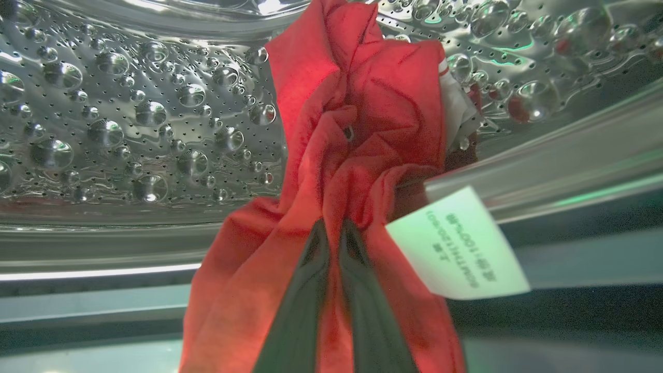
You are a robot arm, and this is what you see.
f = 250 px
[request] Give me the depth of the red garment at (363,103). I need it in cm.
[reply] Approximately 15.1 cm
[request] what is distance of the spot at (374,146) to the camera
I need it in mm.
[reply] Approximately 133 mm
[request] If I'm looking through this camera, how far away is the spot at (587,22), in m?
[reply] Approximately 0.168 m
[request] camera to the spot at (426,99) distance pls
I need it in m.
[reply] Approximately 0.149 m
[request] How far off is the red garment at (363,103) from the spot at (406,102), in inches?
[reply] Approximately 1.0 in
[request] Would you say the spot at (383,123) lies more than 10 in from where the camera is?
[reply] No
